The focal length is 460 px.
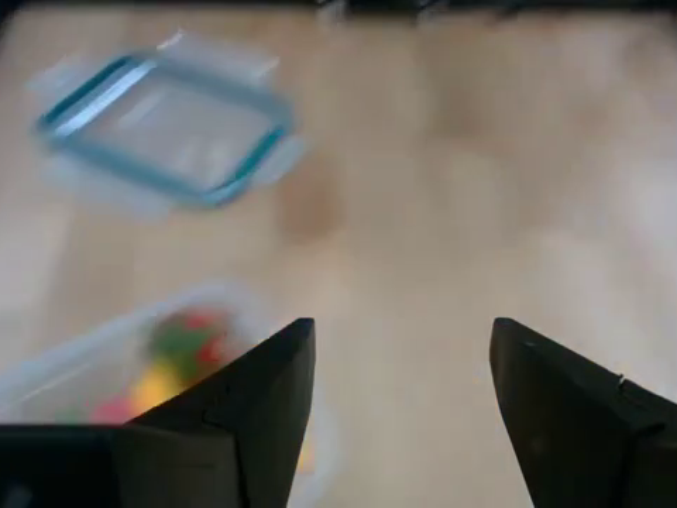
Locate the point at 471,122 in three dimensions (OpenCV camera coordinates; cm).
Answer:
(12.0, -11.8, 40.4)

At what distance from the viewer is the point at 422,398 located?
266 millimetres

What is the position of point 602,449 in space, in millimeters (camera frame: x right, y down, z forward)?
(37, 27, 61)

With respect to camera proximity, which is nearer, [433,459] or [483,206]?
[433,459]

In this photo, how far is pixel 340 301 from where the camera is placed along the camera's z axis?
30.0 cm

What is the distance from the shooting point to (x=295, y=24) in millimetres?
473

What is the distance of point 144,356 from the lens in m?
0.274

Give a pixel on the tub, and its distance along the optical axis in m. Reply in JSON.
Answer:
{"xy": [120, 374], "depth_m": 0.268}

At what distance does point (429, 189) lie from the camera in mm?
356

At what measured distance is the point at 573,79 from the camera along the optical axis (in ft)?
1.467

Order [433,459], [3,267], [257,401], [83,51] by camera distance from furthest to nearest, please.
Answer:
1. [83,51]
2. [3,267]
3. [433,459]
4. [257,401]

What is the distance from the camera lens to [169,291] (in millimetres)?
298

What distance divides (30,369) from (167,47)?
303 millimetres

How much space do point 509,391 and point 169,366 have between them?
0.191m

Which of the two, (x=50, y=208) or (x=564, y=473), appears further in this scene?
(x=50, y=208)

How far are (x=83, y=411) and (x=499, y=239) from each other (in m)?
0.287

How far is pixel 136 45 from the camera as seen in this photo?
43.2 centimetres

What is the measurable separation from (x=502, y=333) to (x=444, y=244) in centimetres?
23.8
